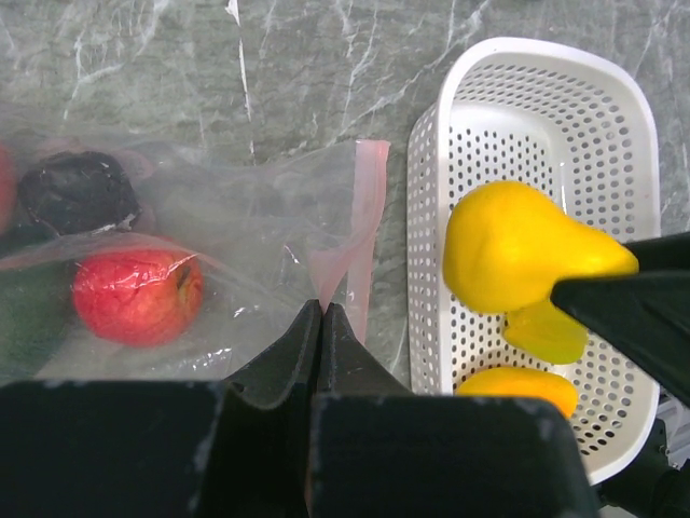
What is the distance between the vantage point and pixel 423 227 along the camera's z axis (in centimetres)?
32.6

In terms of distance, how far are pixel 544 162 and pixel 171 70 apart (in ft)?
1.186

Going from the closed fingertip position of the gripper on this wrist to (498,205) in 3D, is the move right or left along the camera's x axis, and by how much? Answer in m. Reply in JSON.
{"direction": "right", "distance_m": 0.079}

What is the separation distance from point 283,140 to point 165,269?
0.144m

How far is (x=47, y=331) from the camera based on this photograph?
279 mm

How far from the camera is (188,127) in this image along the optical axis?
0.305 metres

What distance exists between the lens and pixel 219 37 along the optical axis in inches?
12.32

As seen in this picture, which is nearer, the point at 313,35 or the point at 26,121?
the point at 26,121

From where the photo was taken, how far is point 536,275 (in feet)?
0.626

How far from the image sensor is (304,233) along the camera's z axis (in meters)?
0.341

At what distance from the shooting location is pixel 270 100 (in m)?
0.329

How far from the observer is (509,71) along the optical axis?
33.8 cm

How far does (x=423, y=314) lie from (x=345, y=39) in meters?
0.237

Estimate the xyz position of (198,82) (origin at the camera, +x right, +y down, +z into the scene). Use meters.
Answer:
(-0.106, -0.131, 0.308)

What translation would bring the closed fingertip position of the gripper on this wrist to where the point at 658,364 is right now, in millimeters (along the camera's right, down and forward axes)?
(136, 25, 23)

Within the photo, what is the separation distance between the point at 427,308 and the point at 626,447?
0.234m

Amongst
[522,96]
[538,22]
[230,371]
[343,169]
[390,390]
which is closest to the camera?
[390,390]

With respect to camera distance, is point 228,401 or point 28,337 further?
point 28,337

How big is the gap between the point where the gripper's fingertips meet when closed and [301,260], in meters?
0.193

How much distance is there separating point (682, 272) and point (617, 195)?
28.0 centimetres

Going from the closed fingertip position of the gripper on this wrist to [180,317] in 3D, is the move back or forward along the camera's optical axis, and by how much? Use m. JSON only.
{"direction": "forward", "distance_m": 0.108}

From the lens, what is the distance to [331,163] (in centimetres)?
34.9

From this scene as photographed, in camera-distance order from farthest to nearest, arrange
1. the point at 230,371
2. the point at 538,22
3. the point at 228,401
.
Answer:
the point at 538,22 > the point at 230,371 > the point at 228,401

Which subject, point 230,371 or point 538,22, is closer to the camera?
point 230,371

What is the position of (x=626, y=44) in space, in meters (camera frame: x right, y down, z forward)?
(0.335, -0.256, 0.493)

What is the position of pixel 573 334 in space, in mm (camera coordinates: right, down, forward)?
(207, 65, 378)

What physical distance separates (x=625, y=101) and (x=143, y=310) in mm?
425
